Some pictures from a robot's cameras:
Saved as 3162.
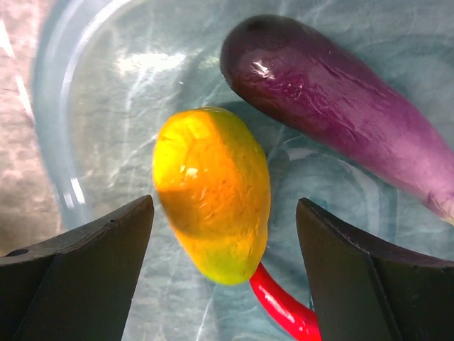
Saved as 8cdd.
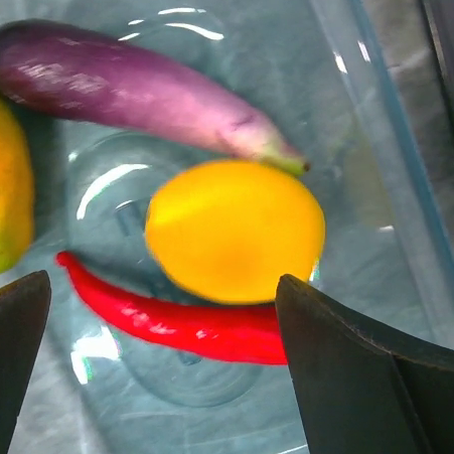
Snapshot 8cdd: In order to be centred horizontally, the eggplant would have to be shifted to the right.
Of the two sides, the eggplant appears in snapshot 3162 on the right.
